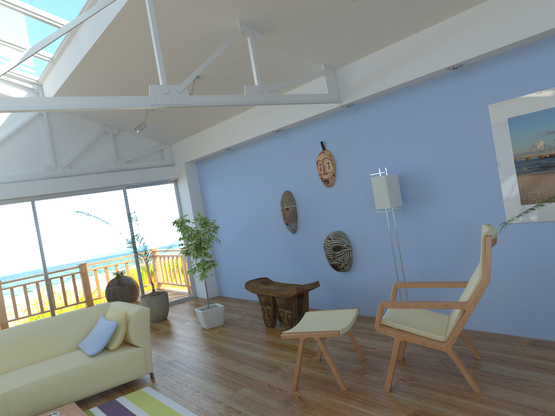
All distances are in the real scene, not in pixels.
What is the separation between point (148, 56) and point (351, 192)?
253 centimetres

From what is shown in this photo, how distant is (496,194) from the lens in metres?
3.81

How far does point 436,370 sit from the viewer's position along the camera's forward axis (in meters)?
3.45

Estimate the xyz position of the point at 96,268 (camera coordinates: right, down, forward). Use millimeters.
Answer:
(-2659, 889, 7069)

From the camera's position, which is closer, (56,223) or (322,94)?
(322,94)

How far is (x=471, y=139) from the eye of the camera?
3908 mm

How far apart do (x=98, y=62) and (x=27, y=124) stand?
85.4 inches

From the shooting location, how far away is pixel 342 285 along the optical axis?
5.40m

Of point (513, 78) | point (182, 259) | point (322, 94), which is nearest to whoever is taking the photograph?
point (513, 78)

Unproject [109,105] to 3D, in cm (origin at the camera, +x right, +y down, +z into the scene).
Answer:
(-118, -72, 338)

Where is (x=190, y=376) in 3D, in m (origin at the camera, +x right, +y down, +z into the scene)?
(-0.76, 1.48, 4.22)

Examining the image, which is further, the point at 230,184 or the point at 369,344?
the point at 230,184

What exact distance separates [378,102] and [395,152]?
1.71ft

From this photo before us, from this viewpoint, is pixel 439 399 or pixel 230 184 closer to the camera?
pixel 439 399

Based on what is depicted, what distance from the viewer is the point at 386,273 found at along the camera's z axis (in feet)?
15.9

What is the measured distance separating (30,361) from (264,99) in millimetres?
3096

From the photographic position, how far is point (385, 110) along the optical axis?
179 inches

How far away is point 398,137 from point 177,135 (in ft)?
12.9

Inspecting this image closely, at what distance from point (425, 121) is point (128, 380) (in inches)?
135

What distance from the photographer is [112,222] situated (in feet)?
23.8

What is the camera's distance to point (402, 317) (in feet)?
11.3

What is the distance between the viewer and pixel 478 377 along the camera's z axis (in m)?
3.22

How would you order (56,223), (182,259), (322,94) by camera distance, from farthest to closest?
(182,259) > (56,223) > (322,94)
